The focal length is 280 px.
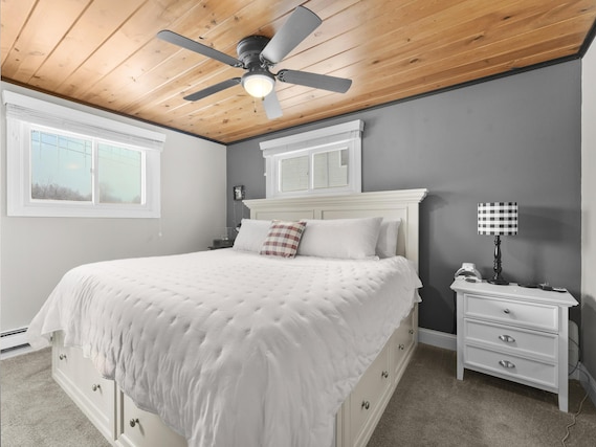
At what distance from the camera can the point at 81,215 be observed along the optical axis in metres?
2.63

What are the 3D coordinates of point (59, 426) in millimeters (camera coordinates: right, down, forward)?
(-1279, 1086, 1436)

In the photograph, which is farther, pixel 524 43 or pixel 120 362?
pixel 524 43

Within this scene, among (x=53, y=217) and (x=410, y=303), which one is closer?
(x=410, y=303)

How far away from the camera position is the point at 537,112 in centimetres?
221

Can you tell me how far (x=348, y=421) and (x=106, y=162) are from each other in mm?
3224

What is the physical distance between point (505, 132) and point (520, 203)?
1.88 ft

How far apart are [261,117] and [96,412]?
2.91 m

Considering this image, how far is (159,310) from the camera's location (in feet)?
3.41

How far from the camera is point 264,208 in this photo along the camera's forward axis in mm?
3524

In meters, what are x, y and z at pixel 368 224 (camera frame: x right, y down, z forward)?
(0.58, 0.01, 2.39)

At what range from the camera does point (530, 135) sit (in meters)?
2.24

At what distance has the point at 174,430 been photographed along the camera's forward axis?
0.92 m

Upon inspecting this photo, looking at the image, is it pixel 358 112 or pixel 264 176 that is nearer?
pixel 358 112

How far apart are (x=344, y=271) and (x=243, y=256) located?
0.96m

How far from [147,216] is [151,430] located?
2.54m

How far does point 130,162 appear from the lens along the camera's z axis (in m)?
3.14

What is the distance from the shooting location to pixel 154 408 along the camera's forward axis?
0.94m

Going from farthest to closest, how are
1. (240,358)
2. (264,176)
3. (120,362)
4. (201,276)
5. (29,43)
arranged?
(264,176) → (29,43) → (201,276) → (120,362) → (240,358)

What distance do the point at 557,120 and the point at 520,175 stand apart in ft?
1.40

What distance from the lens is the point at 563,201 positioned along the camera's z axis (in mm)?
2129

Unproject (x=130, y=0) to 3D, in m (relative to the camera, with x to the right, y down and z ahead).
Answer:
(-0.90, -1.20, 1.47)

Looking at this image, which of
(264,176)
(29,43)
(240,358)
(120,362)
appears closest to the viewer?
(240,358)
